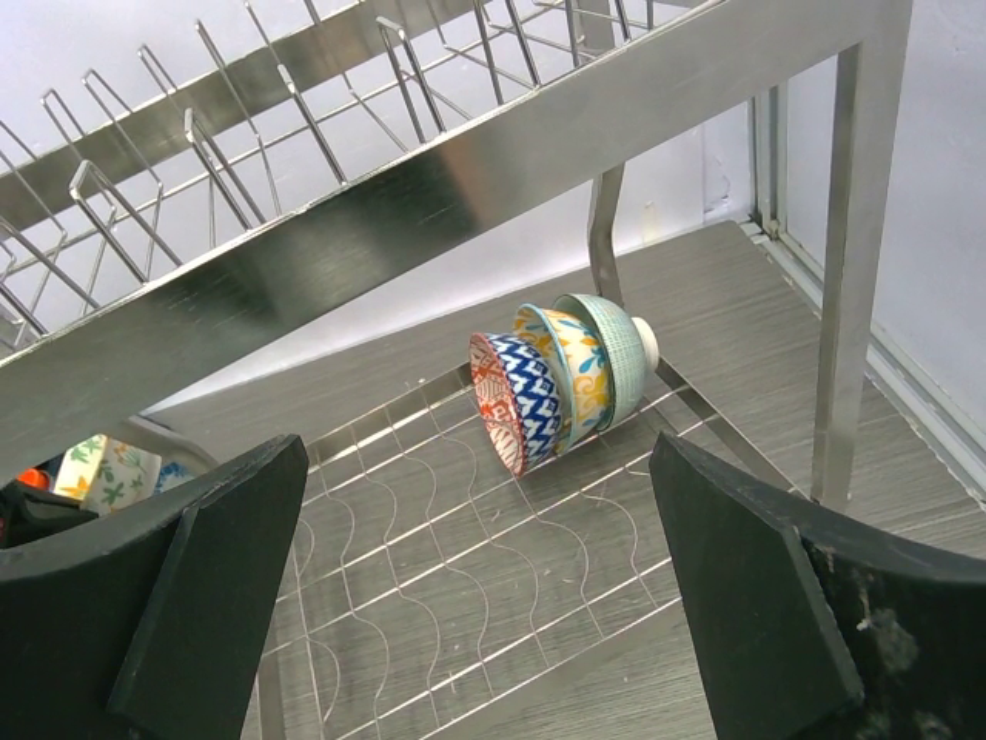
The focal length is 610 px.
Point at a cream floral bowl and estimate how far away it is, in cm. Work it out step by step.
Position in the image: (566, 343)
Opposite edges: (547, 310), (590, 431)
Size in the image = √((590 − 547)² + (431 − 310)²) = 128 px
True size ≈ 9.5 cm
Depth = focal length × true size / size in the image = 610 × 9.5 / 128 = 45.3 cm
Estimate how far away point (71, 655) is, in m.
0.068
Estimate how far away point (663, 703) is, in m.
0.374
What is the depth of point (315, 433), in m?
0.664
